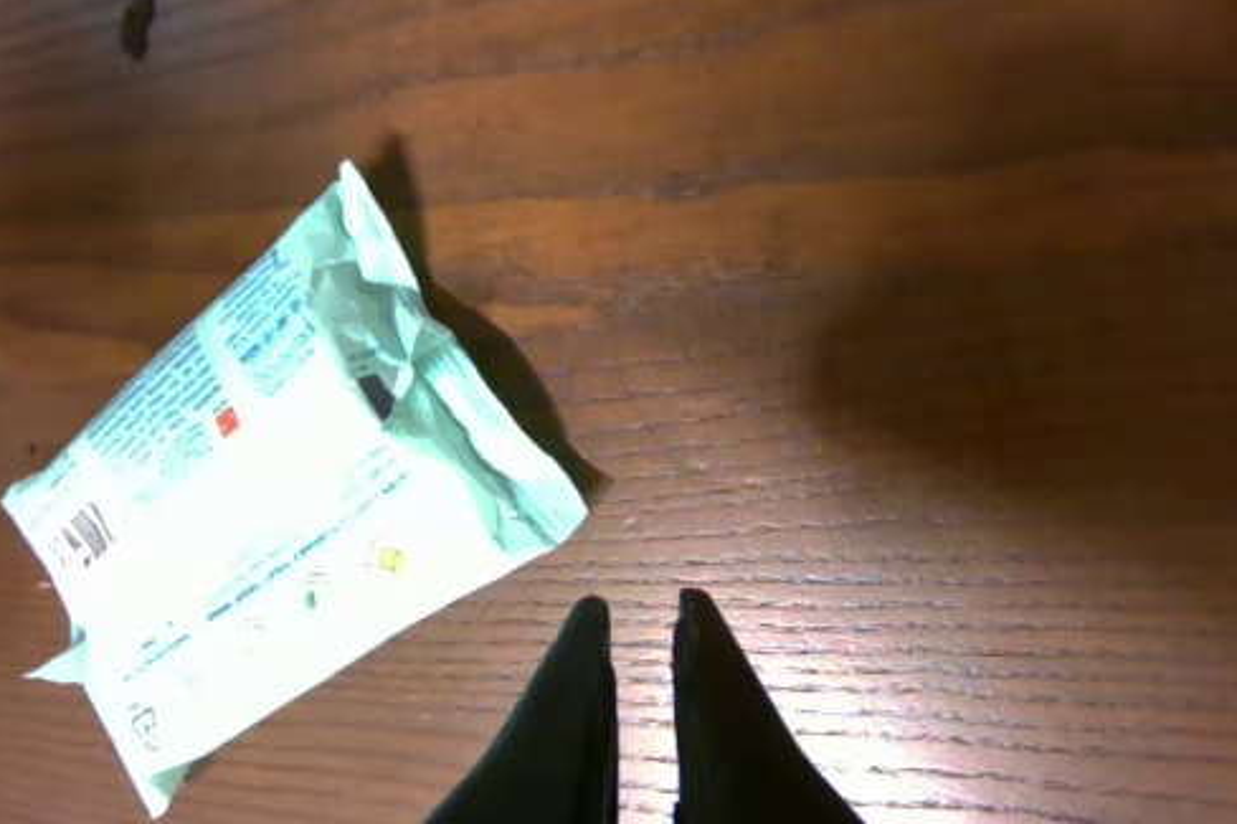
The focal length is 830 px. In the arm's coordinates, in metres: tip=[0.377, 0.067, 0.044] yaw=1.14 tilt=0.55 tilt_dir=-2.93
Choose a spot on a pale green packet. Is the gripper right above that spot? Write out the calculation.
Pale green packet: at (302, 482)
Going straight down, the gripper lands at: (739, 563)
Offset right in the picture ≈ -0.079 m
Offset up in the picture ≈ 0.012 m
Picture right, in the arm's axes = (cos(yaw), sin(yaw)) = (cos(1.14), sin(1.14)) = (0.418, 0.909)
Picture up, in the arm's axes = (-sin(yaw), cos(yaw)) = (-0.909, 0.418)
Move = offset right × picture right + offset up × picture up = -0.079 × (0.418, 0.909) + 0.012 × (-0.909, 0.418) = (-0.044, -0.067) m
New position = tip + move = (0.377, 0.067) + (-0.044, -0.067) = (0.333, 0.000) m
Distance to move = √((-0.044)² + (-0.067)²) = 0.080 m
Lined up (within 0.02 m)? 0.080 ≥ 0.02, so no
